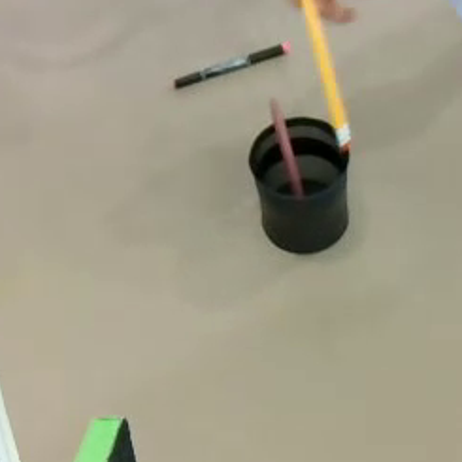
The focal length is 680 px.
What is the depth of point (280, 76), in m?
0.731
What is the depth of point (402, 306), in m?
0.595
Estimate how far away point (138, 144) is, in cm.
69.6
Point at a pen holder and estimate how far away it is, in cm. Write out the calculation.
Location: (308, 223)
Edge pixels: (289, 119), (318, 250)
Apparent size = √((318 - 289)² + (250 - 119)²) = 134 px
Actual size ≈ 11.9 cm
Distance = focal length · actual size / apparent size = 680 · 11.9 / 134 = 60.4 cm
